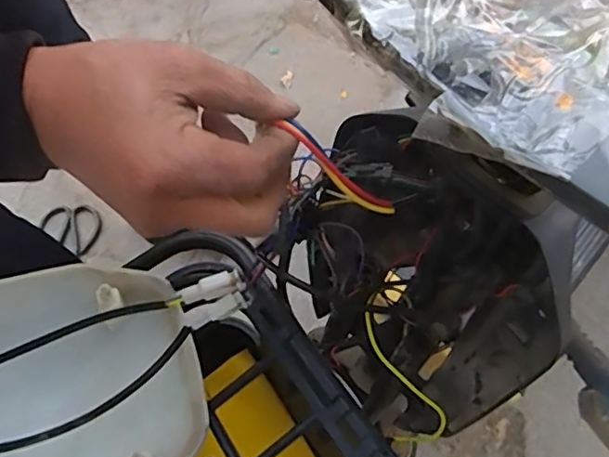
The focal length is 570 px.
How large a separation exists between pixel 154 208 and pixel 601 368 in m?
0.239

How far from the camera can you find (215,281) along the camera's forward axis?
36.1 cm

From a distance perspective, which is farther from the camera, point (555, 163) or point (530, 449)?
point (530, 449)

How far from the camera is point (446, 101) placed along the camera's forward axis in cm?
16.3

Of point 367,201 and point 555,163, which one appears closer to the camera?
point 555,163

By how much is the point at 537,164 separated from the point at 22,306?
0.365 m

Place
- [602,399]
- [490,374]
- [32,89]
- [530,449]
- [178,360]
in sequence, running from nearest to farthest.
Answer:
[32,89]
[602,399]
[490,374]
[178,360]
[530,449]

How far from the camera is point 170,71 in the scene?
0.255 meters

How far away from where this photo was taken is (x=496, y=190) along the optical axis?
277 mm

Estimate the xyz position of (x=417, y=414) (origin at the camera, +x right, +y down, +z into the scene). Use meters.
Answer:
(0.083, 0.133, 0.422)

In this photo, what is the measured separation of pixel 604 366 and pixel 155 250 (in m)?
0.297

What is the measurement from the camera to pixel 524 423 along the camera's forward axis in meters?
0.937

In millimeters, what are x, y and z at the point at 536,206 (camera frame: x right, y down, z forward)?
(113, -11, 271)

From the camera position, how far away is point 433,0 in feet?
0.602

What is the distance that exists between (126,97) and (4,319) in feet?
0.779

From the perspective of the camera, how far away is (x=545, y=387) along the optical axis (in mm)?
948

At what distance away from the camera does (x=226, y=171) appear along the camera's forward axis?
0.250 meters

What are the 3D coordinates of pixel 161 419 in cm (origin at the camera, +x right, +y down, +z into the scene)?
(-9.0, 12.0, 38.6)

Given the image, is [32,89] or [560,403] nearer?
[32,89]

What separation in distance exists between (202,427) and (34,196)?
894 millimetres

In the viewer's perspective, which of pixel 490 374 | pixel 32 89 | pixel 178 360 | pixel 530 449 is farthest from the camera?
pixel 530 449

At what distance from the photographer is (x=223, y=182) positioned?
0.252 meters
